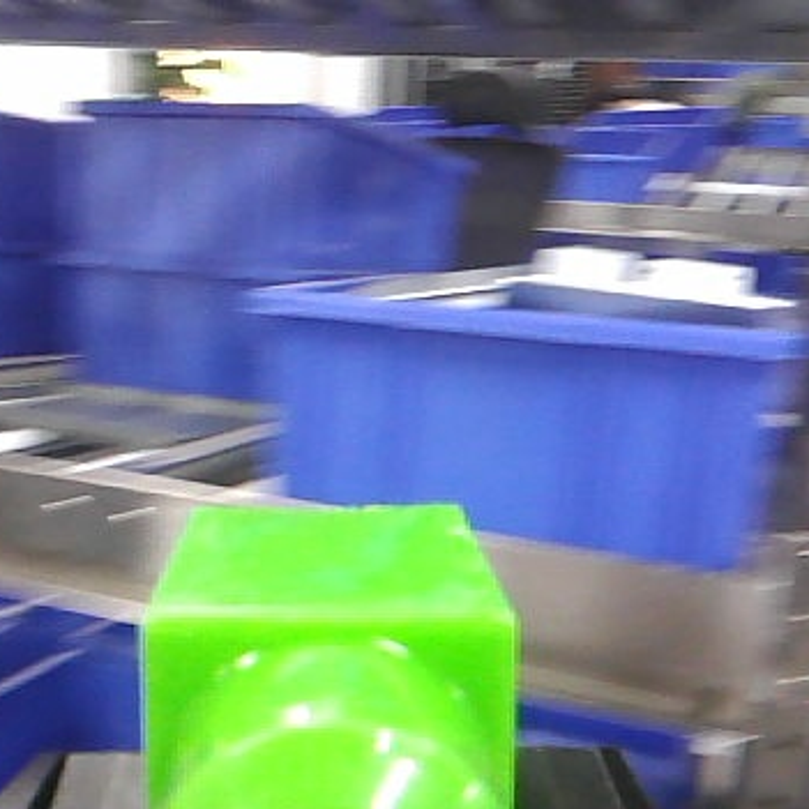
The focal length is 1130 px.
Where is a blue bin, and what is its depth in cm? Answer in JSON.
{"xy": [618, 436], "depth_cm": 73.0}
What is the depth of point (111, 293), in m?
1.28
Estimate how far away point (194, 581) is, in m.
0.10
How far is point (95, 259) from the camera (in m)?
1.28
